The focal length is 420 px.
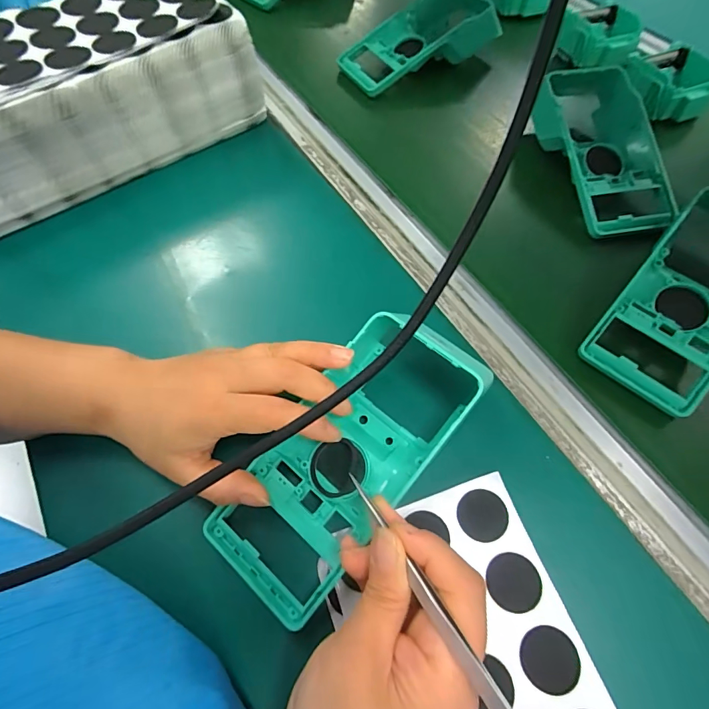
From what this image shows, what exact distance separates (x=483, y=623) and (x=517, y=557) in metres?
0.091

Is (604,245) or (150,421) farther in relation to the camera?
(604,245)

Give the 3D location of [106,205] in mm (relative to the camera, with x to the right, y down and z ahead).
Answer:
(-236, -141, 397)

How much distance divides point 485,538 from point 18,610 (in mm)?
225

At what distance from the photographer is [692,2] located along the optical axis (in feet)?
2.203

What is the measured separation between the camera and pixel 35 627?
0.164 meters

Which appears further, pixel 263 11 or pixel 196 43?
pixel 263 11

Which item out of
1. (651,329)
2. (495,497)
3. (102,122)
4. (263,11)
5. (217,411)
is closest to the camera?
(217,411)

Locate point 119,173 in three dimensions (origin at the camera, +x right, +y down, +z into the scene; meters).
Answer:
(-0.217, -0.167, 0.386)

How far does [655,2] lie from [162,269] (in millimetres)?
881

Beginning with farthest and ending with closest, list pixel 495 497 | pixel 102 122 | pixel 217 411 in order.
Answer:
pixel 102 122 > pixel 495 497 > pixel 217 411

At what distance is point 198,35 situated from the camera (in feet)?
1.156

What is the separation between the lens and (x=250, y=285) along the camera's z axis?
1.394ft

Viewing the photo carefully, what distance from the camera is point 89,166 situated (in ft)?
1.207

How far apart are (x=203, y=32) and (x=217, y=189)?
125mm

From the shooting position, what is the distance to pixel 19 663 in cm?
15.4

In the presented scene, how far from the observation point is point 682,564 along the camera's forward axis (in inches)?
9.57

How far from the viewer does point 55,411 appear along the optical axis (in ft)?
0.827

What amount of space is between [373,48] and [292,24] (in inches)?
5.92

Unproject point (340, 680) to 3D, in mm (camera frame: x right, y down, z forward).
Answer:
(-5, 127, 164)

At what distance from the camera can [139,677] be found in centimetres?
17.4

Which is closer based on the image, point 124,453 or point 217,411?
point 217,411
